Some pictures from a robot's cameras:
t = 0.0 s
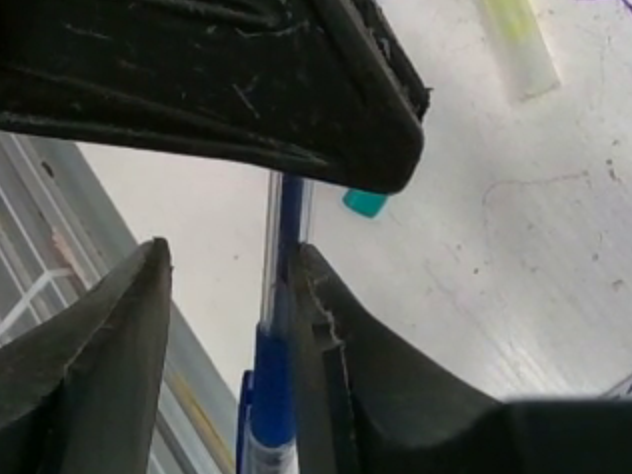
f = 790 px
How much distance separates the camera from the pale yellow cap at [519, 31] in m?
0.244 m.

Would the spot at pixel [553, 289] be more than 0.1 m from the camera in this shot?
Yes.

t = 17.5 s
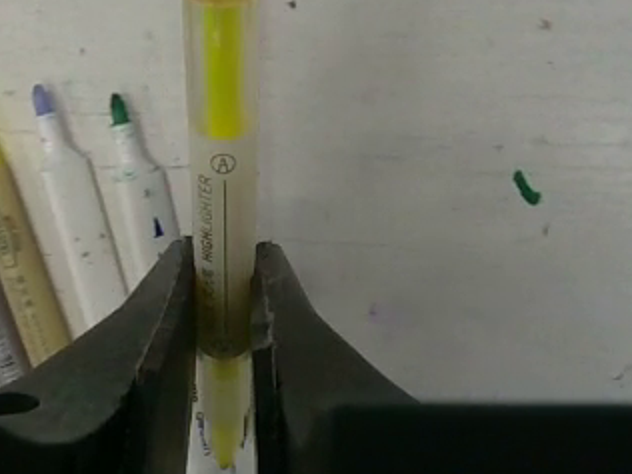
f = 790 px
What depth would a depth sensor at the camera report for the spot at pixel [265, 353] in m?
0.095 m.

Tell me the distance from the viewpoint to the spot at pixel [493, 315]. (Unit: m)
0.184 m.

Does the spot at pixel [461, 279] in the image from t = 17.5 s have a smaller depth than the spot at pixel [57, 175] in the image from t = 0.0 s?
Yes.

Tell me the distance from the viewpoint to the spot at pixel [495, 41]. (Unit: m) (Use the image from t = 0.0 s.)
0.250 m.

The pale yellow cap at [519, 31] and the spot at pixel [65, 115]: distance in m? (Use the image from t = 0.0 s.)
0.169 m.

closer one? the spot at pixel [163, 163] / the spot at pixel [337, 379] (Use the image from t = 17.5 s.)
The spot at pixel [337, 379].

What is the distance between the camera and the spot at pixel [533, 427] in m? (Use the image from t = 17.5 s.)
0.035 m.

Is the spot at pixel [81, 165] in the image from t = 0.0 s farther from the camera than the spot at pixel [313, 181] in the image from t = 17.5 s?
Yes.

